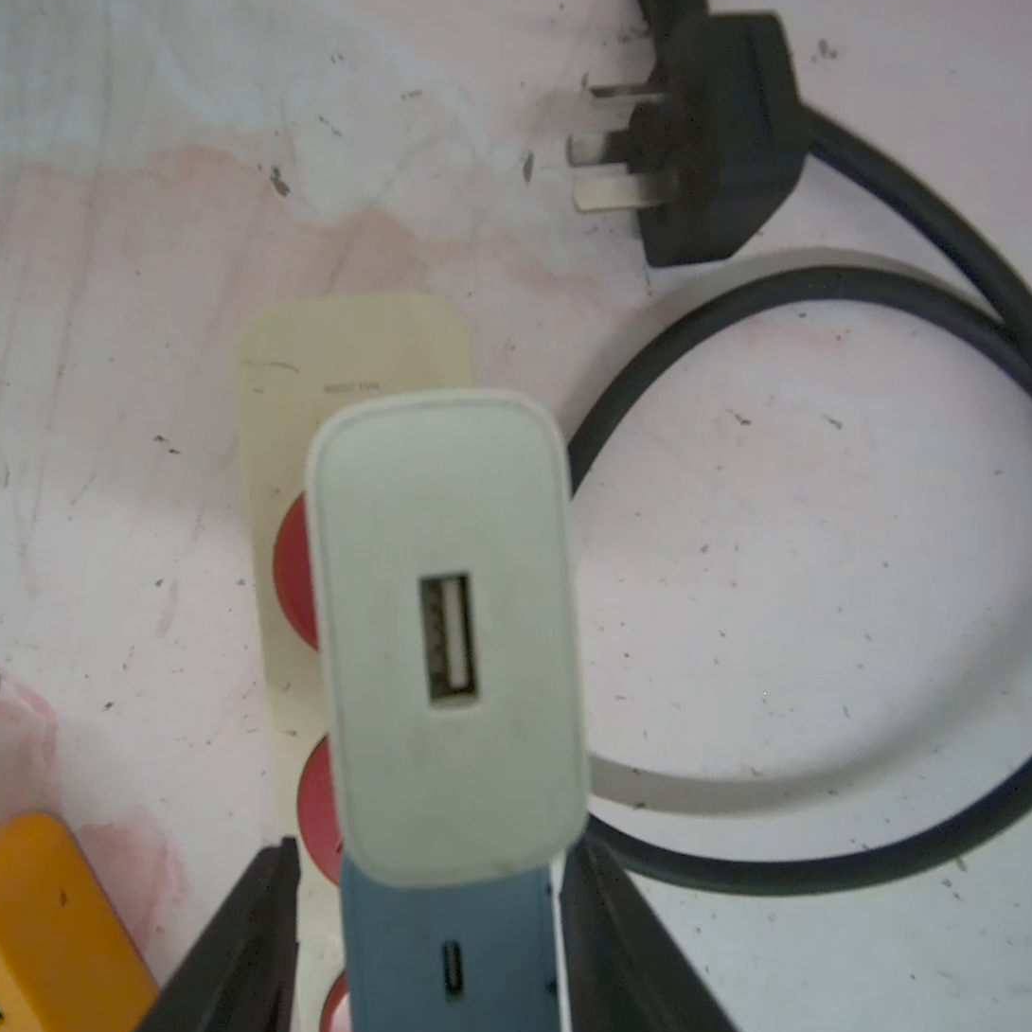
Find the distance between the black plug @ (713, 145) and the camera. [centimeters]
It's roughly 11.1 centimeters from the lens.
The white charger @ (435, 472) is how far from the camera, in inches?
2.4 inches, roughly.
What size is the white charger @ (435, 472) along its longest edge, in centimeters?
I make the white charger @ (435, 472) about 4.6 centimeters.
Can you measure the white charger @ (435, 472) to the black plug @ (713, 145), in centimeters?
Somewhere around 9.0 centimeters.
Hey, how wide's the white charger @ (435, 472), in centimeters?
2.5 centimeters
